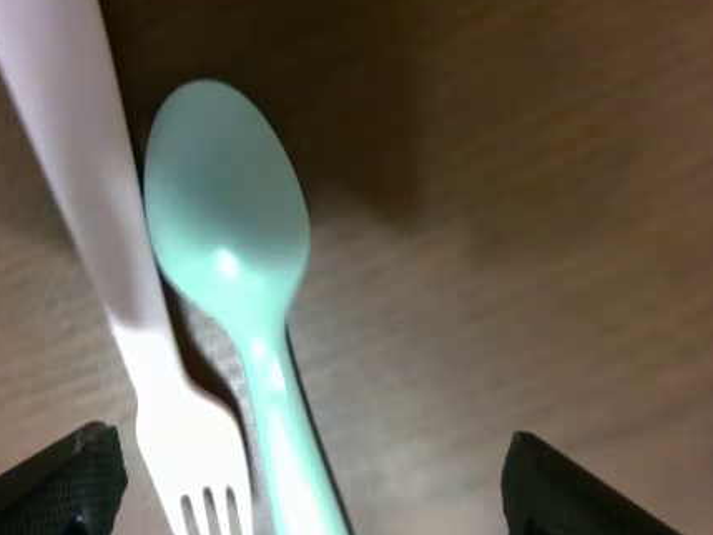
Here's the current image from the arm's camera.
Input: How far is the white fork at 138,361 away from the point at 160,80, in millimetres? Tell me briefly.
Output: 61 mm
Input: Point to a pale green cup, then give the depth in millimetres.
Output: There isn't a pale green cup in this view.
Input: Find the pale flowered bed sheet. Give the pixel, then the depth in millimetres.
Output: I don't see a pale flowered bed sheet.
